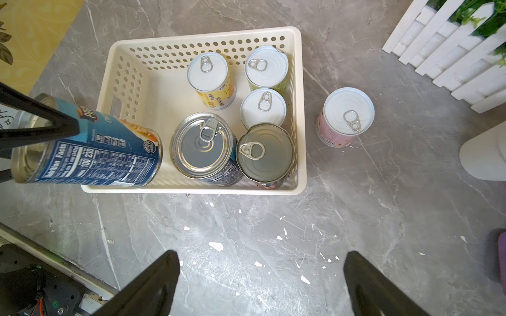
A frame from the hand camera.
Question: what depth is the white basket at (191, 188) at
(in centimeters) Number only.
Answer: 25.8

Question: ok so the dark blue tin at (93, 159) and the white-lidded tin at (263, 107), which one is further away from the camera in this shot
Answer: white-lidded tin

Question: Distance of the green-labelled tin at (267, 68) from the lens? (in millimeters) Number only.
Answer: 306

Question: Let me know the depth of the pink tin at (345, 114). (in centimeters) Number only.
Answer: 27.4

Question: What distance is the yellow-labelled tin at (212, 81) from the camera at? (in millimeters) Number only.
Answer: 312

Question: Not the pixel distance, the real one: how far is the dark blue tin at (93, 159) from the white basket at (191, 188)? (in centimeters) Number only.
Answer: 11.3

